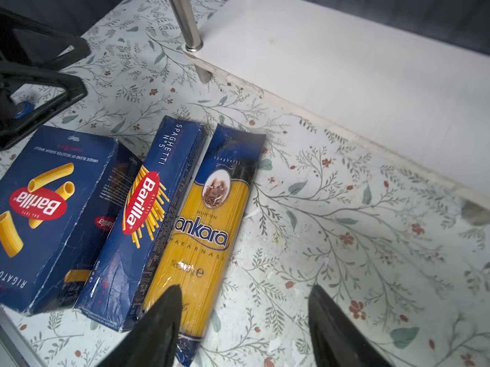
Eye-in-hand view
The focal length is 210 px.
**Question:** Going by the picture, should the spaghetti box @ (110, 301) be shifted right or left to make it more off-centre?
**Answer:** left

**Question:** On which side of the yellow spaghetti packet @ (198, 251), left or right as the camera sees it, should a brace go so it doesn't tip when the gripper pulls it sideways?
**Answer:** right

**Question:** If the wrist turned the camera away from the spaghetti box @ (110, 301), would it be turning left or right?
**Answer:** right

